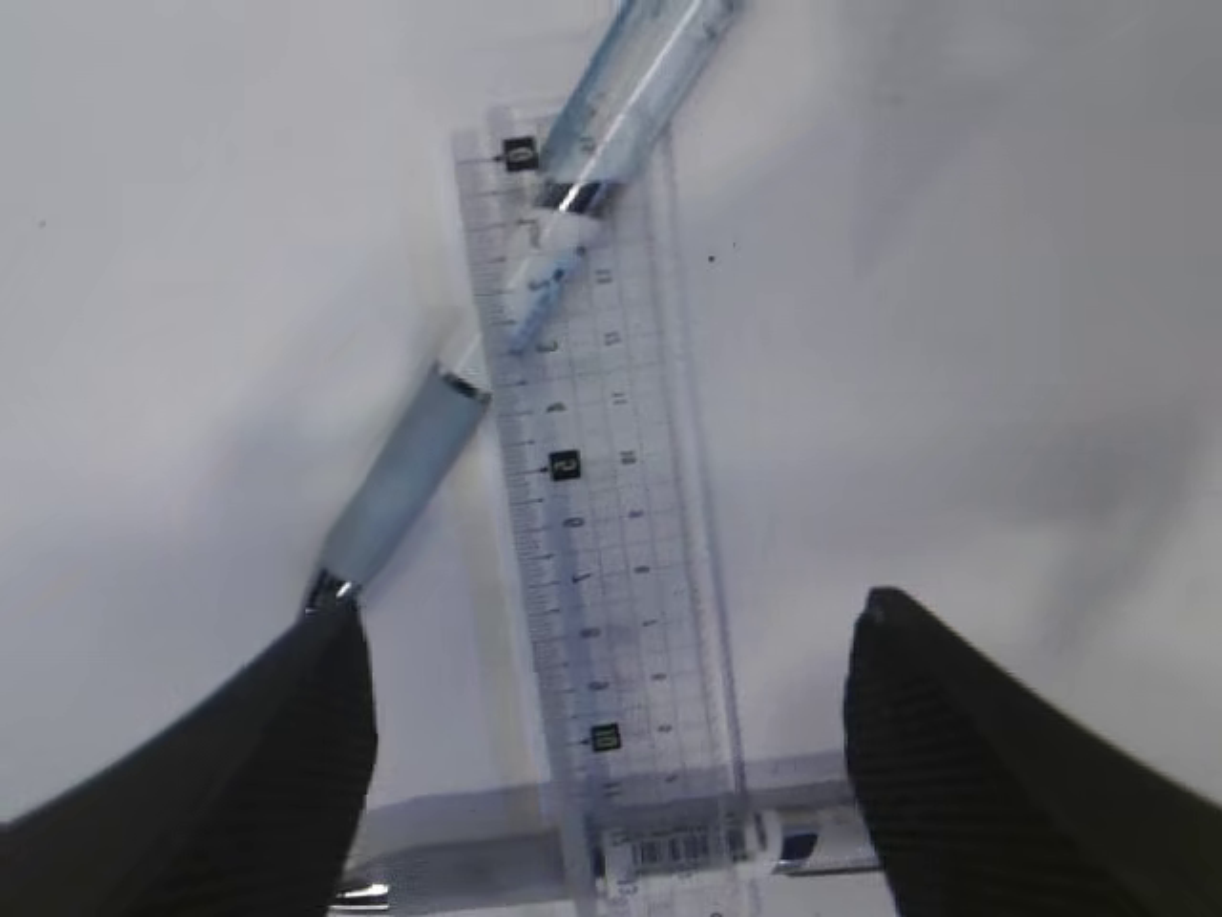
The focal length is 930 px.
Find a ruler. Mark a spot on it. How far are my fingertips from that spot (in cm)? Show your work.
Where the fingertips would meet: pixel (606, 619), depth ≈ 12.1 cm
Ruler: pixel (596, 405), depth ≈ 15.8 cm
Forward = object depth − fingertip depth = 15.8 − 12.1 = 3.7 cm
Right of the fingertips ≈ -0.2 cm
Down from the fingertips ≈ -2.8 cm
Straight-line distance = √(forward² + right² + down²) = √(3.7² + (-0.2)² + (-2.8)²) = 4.6 cm
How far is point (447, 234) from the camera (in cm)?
16.0
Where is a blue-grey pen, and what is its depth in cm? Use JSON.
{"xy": [659, 42], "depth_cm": 14.7}
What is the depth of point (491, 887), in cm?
17.5
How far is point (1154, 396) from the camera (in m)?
0.175
